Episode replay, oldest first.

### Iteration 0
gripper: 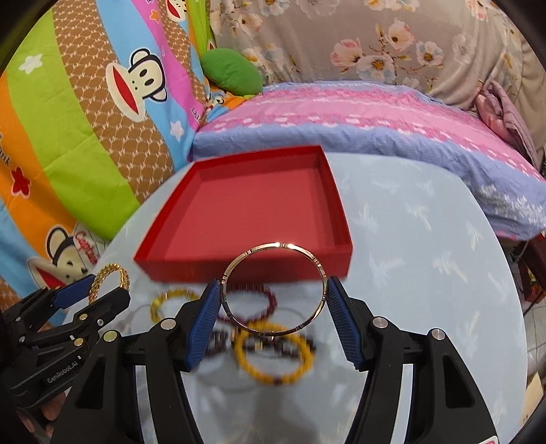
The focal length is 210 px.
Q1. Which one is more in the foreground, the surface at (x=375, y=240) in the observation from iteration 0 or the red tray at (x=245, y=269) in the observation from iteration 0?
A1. The red tray at (x=245, y=269) in the observation from iteration 0.


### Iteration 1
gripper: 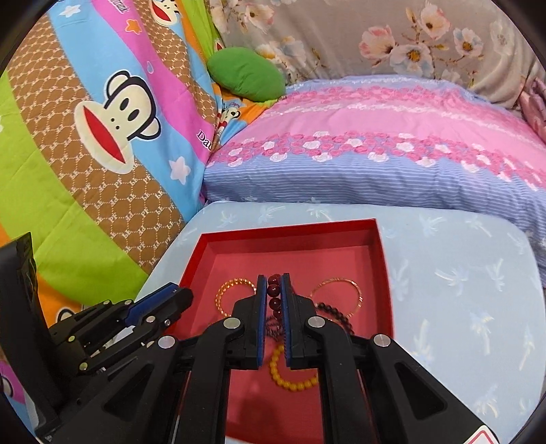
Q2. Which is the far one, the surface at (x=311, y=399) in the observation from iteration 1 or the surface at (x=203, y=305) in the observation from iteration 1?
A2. The surface at (x=203, y=305) in the observation from iteration 1.

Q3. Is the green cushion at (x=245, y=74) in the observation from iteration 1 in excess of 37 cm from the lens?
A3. Yes.

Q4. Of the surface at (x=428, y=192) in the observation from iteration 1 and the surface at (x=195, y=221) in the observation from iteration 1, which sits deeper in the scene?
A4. The surface at (x=195, y=221) in the observation from iteration 1.

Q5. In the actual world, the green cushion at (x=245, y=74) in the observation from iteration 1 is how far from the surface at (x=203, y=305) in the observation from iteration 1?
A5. ~79.1 cm.

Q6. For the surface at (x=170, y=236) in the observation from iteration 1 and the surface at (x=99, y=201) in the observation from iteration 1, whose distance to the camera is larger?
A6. The surface at (x=170, y=236) in the observation from iteration 1.

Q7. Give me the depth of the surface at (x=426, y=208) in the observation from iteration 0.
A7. ~25.8 cm.

